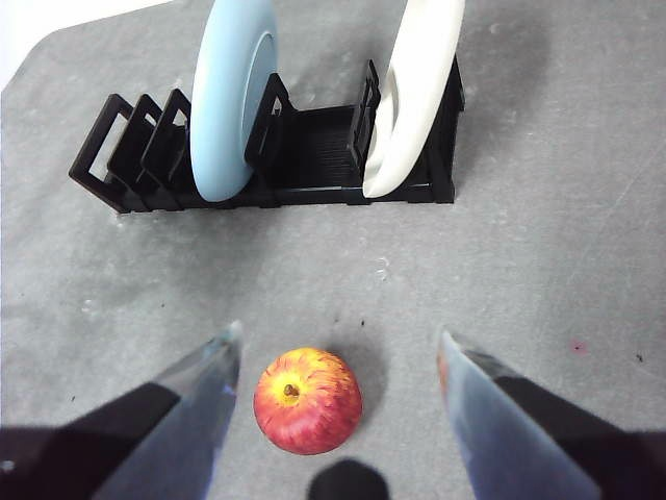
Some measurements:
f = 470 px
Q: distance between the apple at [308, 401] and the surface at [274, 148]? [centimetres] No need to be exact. About 27 centimetres
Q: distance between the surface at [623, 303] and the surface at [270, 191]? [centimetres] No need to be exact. About 31 centimetres
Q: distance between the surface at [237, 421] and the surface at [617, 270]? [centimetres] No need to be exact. About 31 centimetres
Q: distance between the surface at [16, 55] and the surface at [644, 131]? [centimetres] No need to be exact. About 100 centimetres
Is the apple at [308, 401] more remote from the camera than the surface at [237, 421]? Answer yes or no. No
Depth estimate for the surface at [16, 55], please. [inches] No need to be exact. About 34 inches
